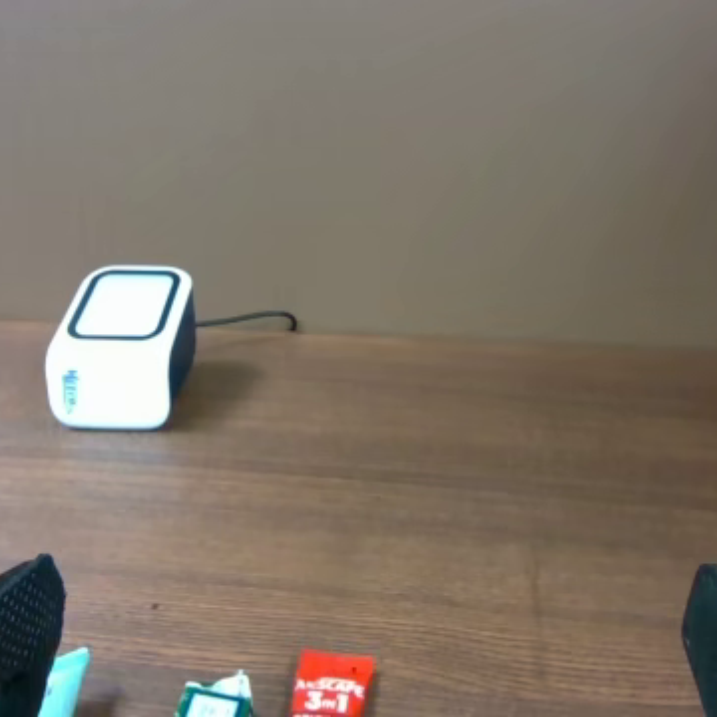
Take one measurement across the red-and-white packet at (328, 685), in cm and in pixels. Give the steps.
Real size: about 3.0 cm
Edges: (295, 682), (365, 689)
Size in pixels = sqrt((365 - 295)^2 + (689 - 682)^2) = 70 px
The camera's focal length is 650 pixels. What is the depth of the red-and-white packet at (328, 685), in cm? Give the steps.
Distance from the camera = focal length * real size / size in pixels = 650 * 3.0 / 70 = 27.9 cm
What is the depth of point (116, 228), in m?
0.615
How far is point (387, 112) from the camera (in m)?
0.548
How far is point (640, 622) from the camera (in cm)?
32.2
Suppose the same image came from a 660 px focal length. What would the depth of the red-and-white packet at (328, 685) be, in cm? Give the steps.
Distance from the camera = focal length * real size / size in pixels = 660 * 3.0 / 70 = 28.3 cm
